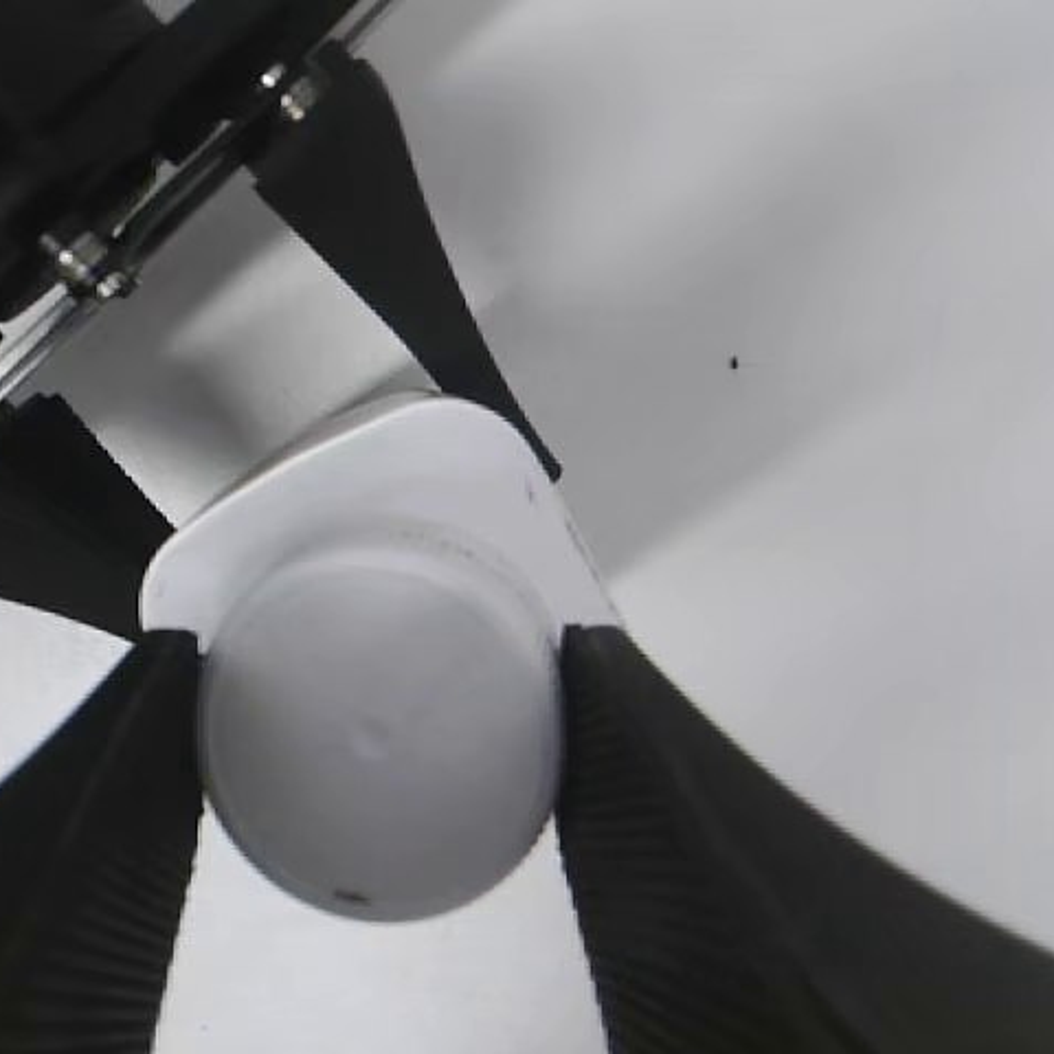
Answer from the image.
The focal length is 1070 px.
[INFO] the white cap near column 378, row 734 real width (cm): 3.6
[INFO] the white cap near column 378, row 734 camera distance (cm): 10.5
